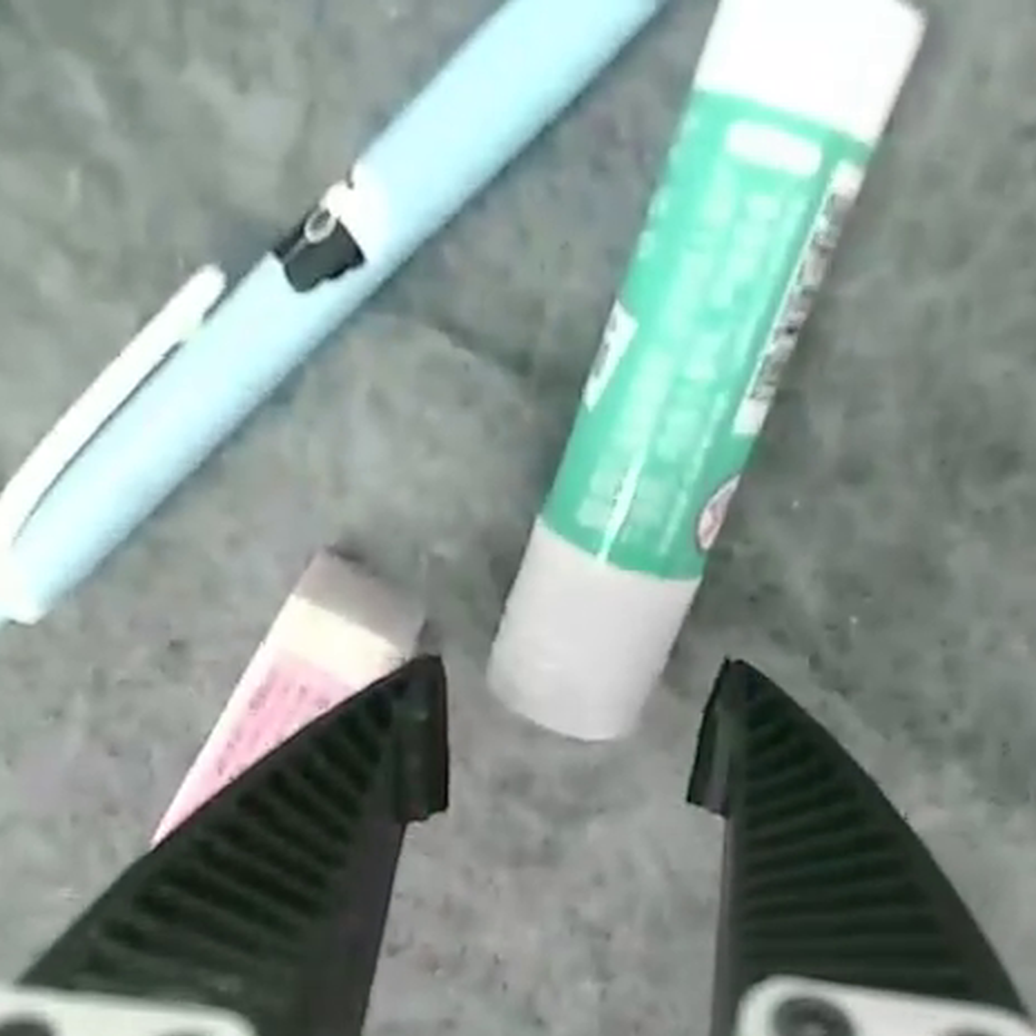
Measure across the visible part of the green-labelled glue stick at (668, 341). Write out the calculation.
Physical size ~ 2.1 cm
Opposite edges: (608, 317), (777, 386)
Size in the image = sqrt((777 - 608)**2 + (386 - 317)**2) = 183 px
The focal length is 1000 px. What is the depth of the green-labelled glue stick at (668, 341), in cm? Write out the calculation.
Distance from the camera = focal length * physical size / size in the image = 1000 * 2.1 / 183 = 11.5 cm
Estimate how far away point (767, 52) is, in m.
0.10
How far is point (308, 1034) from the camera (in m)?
0.08
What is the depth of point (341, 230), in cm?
11.3
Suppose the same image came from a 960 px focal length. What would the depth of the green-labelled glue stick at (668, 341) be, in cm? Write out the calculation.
Distance from the camera = focal length * physical size / size in the image = 960 * 2.1 / 183 = 11.0 cm
